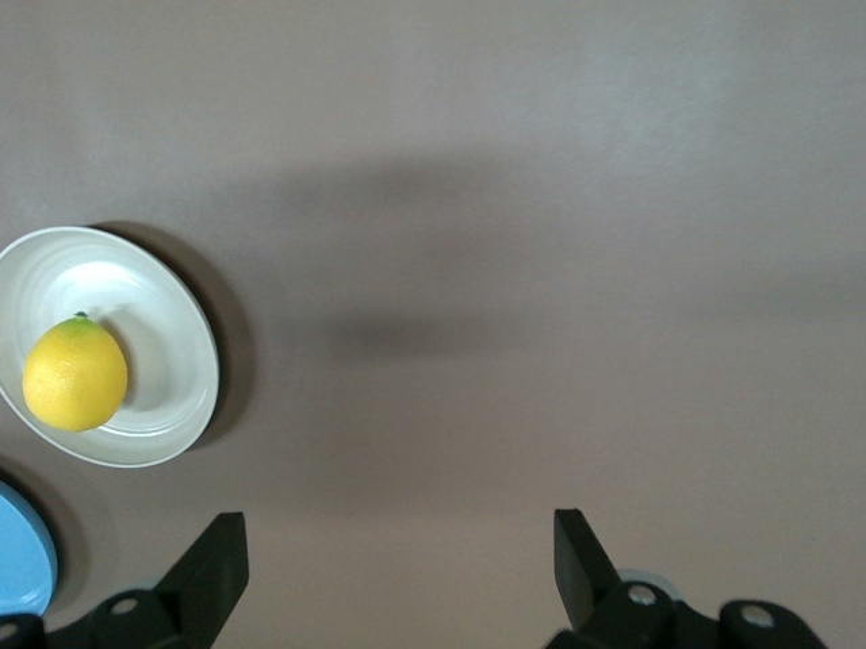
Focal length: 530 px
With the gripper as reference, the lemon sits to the left.
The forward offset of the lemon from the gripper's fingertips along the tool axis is 213 mm.
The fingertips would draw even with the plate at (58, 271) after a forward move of 248 mm.
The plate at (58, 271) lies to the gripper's left.
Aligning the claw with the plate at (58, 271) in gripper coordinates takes 277 mm left and 75 mm up.
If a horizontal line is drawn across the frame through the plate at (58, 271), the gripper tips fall below it.
